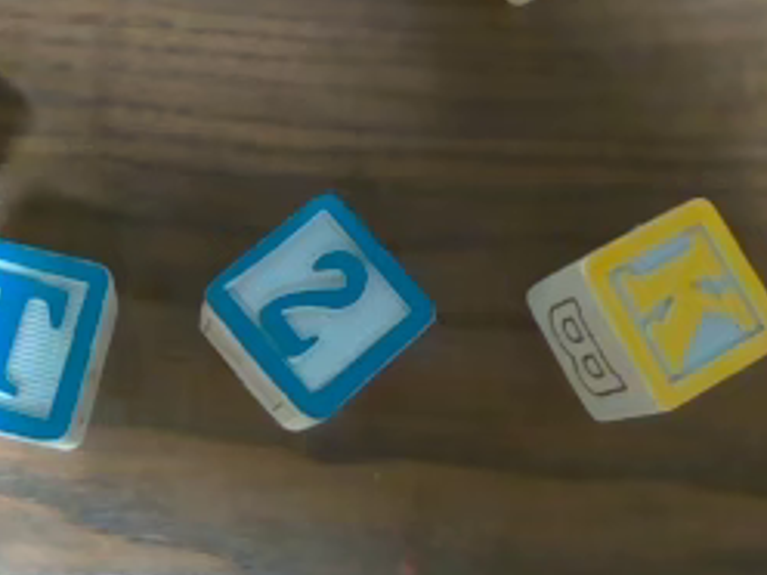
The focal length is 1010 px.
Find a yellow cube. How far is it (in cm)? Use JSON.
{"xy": [660, 323], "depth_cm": 17.7}
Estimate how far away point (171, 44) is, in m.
0.214
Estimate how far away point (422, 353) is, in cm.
20.1
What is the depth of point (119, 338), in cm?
19.4
